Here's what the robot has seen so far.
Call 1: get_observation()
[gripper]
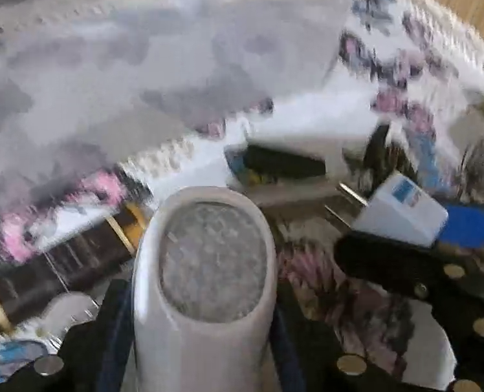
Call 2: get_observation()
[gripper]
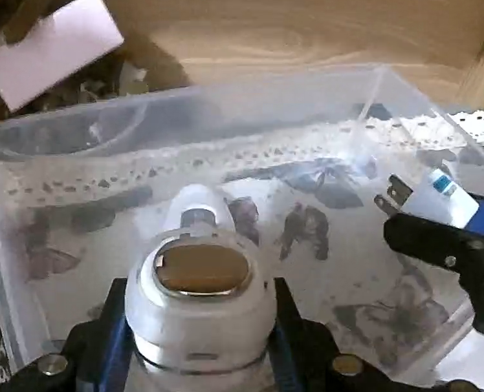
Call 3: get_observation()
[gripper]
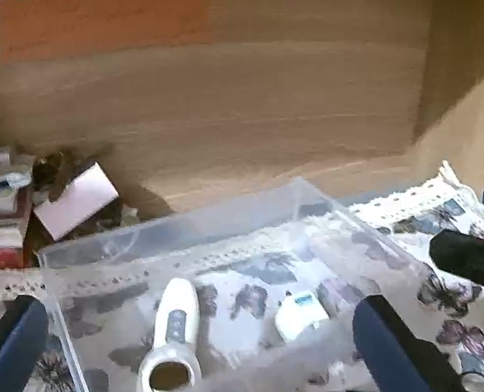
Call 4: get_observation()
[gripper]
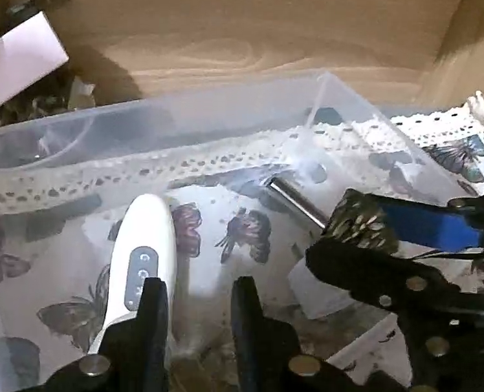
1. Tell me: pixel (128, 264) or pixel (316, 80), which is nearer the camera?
pixel (128, 264)
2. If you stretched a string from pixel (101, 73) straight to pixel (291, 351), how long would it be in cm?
26.9
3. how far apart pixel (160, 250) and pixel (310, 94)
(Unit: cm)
15.9
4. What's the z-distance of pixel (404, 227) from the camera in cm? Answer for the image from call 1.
13.7
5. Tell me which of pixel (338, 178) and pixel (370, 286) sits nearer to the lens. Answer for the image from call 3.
pixel (370, 286)
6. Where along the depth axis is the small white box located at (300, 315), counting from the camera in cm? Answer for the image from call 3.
28.9
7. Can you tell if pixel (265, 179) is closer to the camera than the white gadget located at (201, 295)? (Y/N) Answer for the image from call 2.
N
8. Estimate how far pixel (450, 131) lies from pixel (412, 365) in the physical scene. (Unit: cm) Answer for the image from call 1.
18.9
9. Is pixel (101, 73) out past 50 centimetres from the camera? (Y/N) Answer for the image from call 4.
N
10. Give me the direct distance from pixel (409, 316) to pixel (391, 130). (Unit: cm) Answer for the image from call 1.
13.4
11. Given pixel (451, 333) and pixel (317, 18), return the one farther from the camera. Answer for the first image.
pixel (317, 18)
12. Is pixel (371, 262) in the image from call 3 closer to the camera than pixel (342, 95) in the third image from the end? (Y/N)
N
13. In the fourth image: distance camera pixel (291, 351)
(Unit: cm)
8.8
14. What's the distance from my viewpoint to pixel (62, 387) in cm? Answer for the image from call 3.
24.5
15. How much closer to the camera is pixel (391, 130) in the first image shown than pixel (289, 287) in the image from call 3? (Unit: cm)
11.4
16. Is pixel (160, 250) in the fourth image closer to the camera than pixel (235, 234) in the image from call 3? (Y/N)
Y
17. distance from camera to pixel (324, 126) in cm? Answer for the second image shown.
28.7
